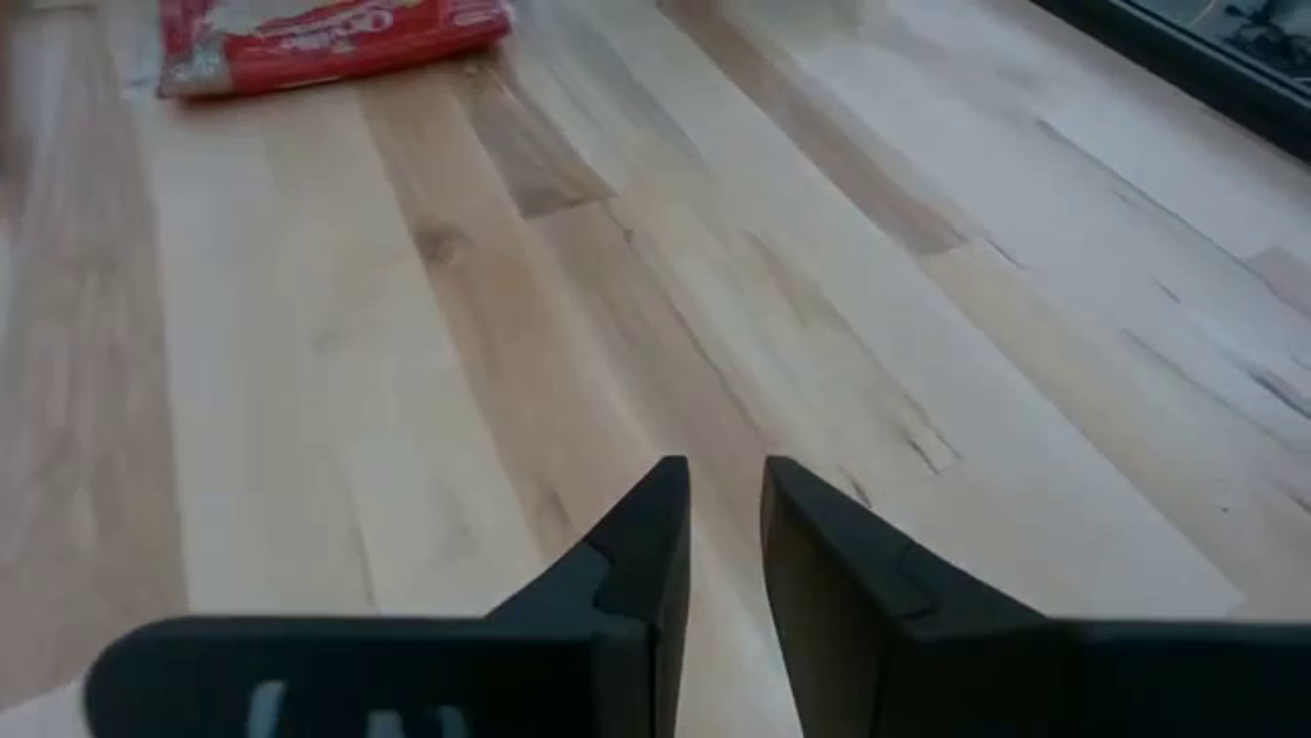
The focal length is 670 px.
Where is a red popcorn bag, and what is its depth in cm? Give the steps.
Position in the image: (248, 48)
Edge pixels: (164, 48), (474, 48)
Size in the image = 474 − 164 = 310 px
Actual size ≈ 14.1 cm
Distance = focal length × actual size / size in the image = 670 × 14.1 / 310 = 30.5 cm
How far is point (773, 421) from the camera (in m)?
0.215
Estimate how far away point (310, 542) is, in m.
0.183
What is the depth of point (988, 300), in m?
0.253
